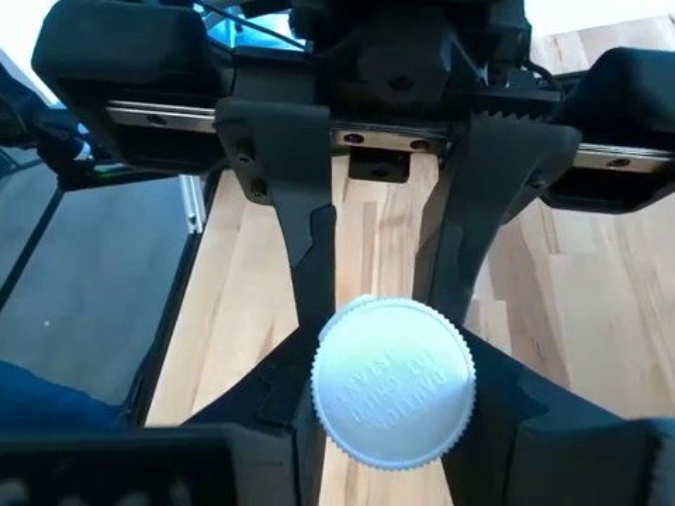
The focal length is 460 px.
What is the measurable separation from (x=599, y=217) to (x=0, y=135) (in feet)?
2.50

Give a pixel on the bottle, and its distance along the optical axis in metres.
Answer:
[367,420], 0.070 metres

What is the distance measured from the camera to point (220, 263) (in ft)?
1.83

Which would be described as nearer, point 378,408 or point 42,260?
point 378,408

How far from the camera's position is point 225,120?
12.4 centimetres

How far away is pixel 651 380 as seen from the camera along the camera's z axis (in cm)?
36.9

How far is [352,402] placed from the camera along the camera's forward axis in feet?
0.23

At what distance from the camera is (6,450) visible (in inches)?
1.38

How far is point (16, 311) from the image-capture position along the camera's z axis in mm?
1852

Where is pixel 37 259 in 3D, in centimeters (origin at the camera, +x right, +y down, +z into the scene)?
(-133.8, 2.8, 200.6)

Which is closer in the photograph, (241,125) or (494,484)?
(494,484)

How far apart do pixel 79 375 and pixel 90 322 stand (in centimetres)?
21.4

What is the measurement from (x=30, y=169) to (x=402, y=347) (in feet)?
9.53

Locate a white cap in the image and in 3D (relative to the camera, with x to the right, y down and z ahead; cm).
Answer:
(393, 383), at (0.9, 2.0, 7.1)

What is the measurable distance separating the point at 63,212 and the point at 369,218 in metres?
2.10

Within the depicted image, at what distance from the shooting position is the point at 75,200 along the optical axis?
85.72 inches

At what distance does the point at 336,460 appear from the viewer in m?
0.40

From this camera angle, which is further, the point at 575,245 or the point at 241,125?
the point at 575,245

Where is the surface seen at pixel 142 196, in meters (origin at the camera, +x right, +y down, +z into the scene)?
(-0.889, -0.260, 2.068)
